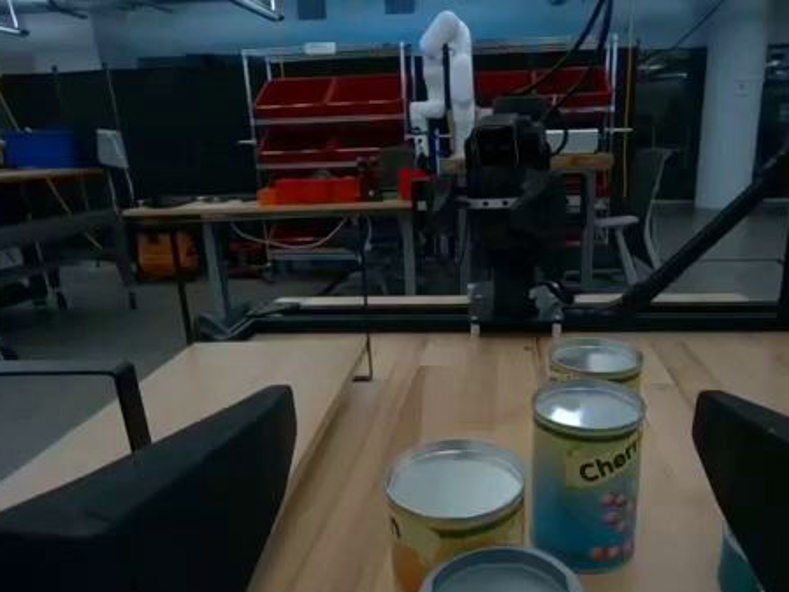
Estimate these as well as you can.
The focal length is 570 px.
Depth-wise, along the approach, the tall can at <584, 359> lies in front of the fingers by 25.3 centimeters.
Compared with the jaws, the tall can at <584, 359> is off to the right.
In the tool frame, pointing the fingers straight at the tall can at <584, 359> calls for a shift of 7.4 centimeters to the right and 9.8 centimeters down.
